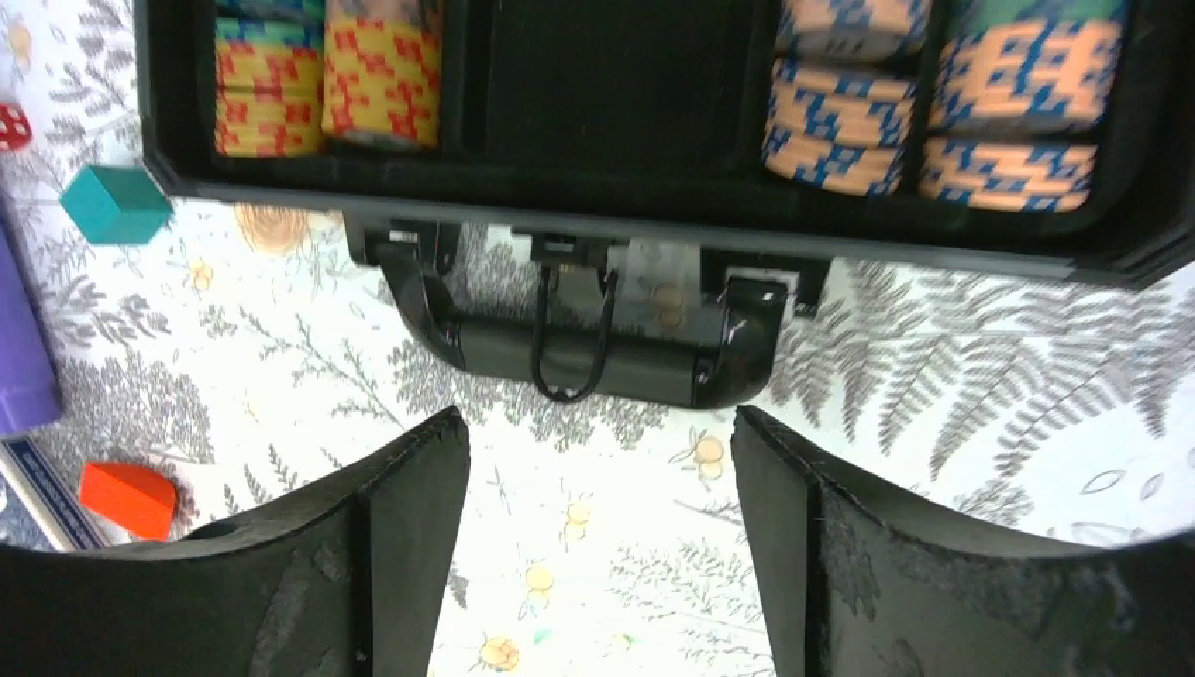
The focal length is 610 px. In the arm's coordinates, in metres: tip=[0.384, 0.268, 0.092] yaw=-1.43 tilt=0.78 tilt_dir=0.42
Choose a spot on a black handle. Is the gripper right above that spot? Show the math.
Black handle: at (678, 374)
Going straight down, the gripper lands at: (650, 375)
Gap right in the picture ≈ 0.009 m
Gap up in the picture ≈ 0.001 m
Picture right, in the arm's axes = (cos(yaw), sin(yaw)) = (cos(-1.43), sin(-1.43)) = (0.140, -0.990)
Picture up, in the arm's axes = (-sin(yaw), cos(yaw)) = (0.990, 0.140)
Move = gap right × picture right + gap up × picture up = 0.009 × (0.140, -0.990) + 0.001 × (0.990, 0.140) = (0.002, -0.009) m
Goal = tip + move = (0.384, 0.268) + (0.002, -0.009) = (0.386, 0.259) m
Length of the move = √(0.002² + (-0.009)²) = 0.009 m
Lined up (within 0.02 m)? 0.009 < 0.02, so yes
